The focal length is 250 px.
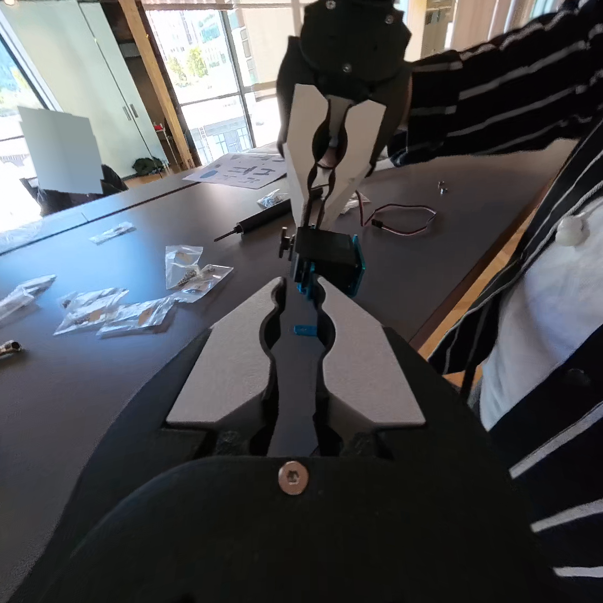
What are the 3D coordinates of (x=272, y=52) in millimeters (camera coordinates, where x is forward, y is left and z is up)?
(3527, 401, 3475)

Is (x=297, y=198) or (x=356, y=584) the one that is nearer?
(x=356, y=584)

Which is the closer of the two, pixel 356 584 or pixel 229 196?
pixel 356 584

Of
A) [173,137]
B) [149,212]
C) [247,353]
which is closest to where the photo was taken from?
[247,353]

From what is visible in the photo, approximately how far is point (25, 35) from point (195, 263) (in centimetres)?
404.7

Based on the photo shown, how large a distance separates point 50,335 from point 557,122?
526 millimetres

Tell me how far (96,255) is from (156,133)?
14.362 ft

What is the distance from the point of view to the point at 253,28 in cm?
325.3

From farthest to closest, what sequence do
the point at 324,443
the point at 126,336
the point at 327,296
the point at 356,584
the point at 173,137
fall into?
the point at 173,137 → the point at 126,336 → the point at 324,443 → the point at 327,296 → the point at 356,584

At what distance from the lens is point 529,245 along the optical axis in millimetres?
221

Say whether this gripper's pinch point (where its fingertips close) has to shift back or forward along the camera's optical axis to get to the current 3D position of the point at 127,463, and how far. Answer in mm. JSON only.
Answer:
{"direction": "back", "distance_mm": 97}

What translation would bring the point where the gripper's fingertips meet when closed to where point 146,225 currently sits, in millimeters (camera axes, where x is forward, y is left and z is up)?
(271, 259, 113)

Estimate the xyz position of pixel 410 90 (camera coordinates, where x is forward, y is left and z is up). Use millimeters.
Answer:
(232, -100, 193)

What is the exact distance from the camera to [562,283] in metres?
0.17

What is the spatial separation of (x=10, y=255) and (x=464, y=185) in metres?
0.71

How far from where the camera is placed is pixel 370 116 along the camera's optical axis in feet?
0.57

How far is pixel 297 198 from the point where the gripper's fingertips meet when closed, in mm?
63

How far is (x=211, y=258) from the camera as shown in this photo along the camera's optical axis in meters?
0.31

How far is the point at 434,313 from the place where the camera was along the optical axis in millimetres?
189

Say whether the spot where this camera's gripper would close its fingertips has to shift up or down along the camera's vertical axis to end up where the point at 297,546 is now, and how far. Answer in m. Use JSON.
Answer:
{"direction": "down", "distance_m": 0.055}

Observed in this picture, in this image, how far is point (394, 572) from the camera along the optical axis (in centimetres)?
3.9

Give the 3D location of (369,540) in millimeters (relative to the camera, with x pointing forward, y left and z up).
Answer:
(42, -11, -40)

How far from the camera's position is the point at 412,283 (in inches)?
8.59

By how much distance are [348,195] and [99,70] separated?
4.22 metres

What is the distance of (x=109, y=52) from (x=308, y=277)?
4.32 metres

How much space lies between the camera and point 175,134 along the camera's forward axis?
3513 millimetres

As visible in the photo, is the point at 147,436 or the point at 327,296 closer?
the point at 147,436
